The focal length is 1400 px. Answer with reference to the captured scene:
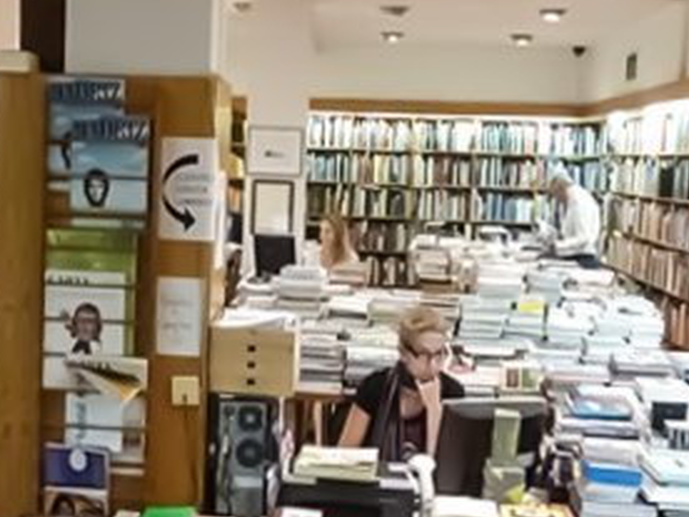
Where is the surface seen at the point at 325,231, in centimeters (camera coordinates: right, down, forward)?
(-15, -21, 1105)

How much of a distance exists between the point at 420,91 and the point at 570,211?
4.52m

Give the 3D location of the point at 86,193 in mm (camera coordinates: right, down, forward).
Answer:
(-783, -198, 4209)

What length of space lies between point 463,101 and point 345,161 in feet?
4.57

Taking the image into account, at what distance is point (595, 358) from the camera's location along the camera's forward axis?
6570mm

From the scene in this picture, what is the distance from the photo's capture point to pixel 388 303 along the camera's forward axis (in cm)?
754

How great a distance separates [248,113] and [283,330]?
717 centimetres

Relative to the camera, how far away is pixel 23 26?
176 inches

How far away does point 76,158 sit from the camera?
4.20 metres

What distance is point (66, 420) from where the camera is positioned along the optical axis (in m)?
4.32

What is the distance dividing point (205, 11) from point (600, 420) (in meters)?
1.83

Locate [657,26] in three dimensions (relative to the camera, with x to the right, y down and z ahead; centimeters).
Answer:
(255, -190, 1205)

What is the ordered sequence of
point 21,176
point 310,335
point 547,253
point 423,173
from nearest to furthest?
point 21,176
point 310,335
point 547,253
point 423,173

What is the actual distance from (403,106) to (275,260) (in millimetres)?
5132

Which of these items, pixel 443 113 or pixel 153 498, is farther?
pixel 443 113

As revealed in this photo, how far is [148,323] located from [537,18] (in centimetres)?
863

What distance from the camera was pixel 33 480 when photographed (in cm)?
431

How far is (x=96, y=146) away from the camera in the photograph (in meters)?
4.19

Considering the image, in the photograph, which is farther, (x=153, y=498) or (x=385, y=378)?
(x=385, y=378)

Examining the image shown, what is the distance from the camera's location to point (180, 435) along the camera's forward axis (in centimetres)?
433

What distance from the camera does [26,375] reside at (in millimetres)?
4288

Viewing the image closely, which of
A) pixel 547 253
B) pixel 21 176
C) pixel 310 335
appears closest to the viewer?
pixel 21 176

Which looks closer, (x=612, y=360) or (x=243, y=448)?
(x=243, y=448)
